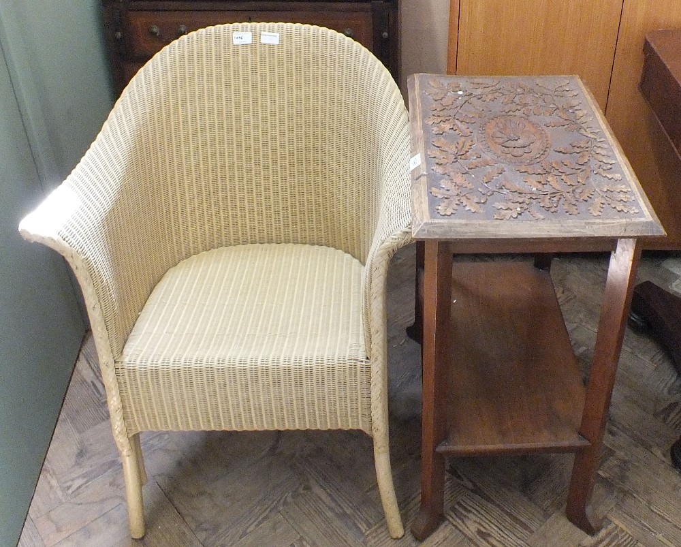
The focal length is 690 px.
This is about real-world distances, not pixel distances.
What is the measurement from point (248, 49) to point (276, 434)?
83 cm

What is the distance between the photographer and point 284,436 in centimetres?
154

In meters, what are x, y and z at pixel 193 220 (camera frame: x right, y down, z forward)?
(-0.31, -0.11, 1.44)

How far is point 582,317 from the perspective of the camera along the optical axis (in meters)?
1.84

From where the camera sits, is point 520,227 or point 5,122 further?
point 5,122

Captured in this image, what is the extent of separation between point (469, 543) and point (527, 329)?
1.51 feet

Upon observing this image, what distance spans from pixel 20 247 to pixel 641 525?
53.8 inches

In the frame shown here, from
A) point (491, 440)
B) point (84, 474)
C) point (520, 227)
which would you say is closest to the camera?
point (520, 227)

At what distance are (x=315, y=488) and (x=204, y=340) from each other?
1.44 ft

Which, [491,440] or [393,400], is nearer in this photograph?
[491,440]

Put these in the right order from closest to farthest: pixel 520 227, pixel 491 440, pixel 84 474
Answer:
pixel 520 227 → pixel 491 440 → pixel 84 474

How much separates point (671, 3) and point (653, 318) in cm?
76

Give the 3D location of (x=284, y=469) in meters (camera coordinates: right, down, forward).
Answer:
(-0.12, 0.42, 1.47)

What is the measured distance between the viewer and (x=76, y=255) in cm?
105

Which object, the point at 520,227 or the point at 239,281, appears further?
the point at 239,281

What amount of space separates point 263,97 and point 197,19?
20.6 inches

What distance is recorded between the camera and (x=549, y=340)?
57.1 inches

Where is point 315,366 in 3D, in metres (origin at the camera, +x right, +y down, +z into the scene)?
(-0.04, 0.15, 1.14)

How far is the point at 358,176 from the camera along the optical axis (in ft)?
4.57

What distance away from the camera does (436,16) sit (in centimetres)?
211

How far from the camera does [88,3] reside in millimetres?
1763

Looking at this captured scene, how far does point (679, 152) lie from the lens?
1.38m

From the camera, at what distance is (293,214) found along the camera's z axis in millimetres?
1483
